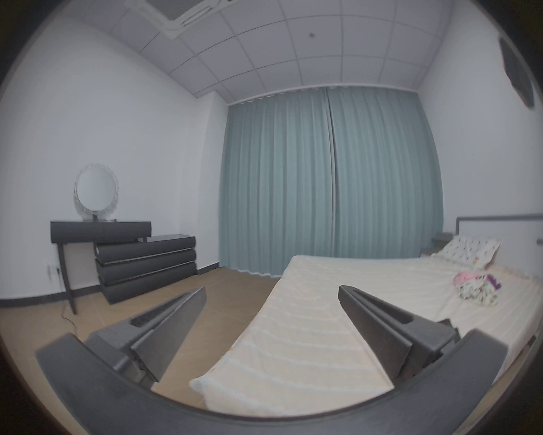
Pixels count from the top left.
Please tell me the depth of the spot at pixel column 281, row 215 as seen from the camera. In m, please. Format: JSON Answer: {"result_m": 1.98}
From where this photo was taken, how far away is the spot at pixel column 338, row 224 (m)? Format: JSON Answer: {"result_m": 1.73}
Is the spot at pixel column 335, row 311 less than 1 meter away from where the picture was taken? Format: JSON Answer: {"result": true}
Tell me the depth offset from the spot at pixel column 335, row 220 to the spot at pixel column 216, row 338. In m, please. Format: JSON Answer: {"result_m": -0.96}
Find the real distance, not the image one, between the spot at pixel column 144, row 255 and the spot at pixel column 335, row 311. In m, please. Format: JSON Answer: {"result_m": 1.72}
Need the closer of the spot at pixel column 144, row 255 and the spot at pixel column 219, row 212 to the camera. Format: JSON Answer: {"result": "spot at pixel column 144, row 255"}
